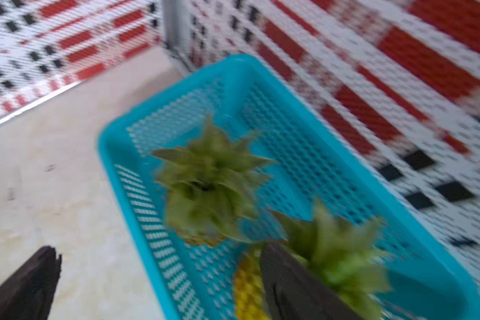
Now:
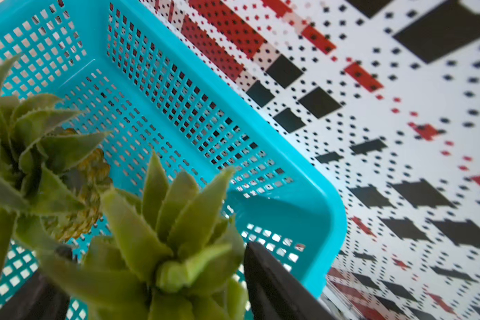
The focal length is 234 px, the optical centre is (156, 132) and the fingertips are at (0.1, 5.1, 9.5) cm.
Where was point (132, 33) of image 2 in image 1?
[271, 105]
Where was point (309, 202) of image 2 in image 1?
[438, 283]
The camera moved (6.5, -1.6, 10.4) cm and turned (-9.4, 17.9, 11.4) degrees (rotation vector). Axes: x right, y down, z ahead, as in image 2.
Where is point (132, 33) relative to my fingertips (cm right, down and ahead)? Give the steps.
Same point in image 1: (271, 105)
Lens distortion: small
Without the rotation = (271, 105) rotated by (9.4, -17.9, -11.4) degrees = (182, 55)
Parallax in x = 182 − 132 = 50 px
Pixels from centre = 182 − 156 = 26 px
Depth = (focal length × move right − pixels from centre × move ahead) / parallax = (234 × 6.5 − 26 × 10.4) / 50 = (1521 − 270.4) / 50 = 1250.6 / 50 = 25.0 cm
Right of the camera ≈ -2.5 cm
Down from the camera ≈ -9.9 cm
From the fingertips = (right, down, depth) − fingertips = (-2.5, -9.9, 25.0) − (0.1, 5.1, 9.5) = (-2.6, -15.0, 15.5) cm
Is that point where the fingertips would close? no
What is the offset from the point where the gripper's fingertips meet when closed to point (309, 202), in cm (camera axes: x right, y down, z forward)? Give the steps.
Same point in image 1: (438, 283)
Lens distortion: small, but non-square pixels can throw off triangulation
Estimated depth ≈ 21.0 cm
Right of the camera ≈ 13.7 cm
Down from the camera ≈ 5.9 cm
From the fingertips = (right, down, depth) − fingertips = (13.7, 5.9, 21.0) − (0.1, 5.1, 9.5) = (13.6, 0.8, 11.5) cm
Is that point where the fingertips would close? no
